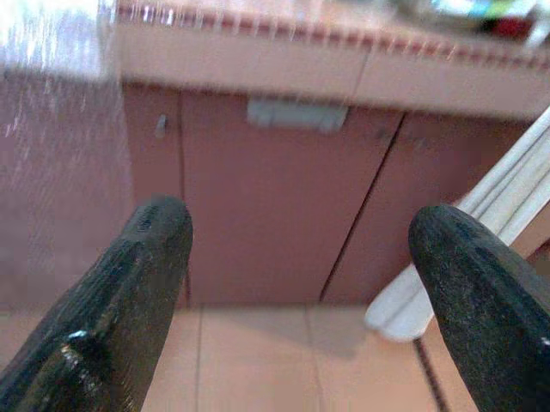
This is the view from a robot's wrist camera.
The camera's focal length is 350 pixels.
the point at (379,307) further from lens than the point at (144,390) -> yes
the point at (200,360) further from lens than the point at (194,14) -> yes
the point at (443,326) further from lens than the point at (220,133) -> no
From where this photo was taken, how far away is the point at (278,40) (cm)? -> about 38.6 centimeters
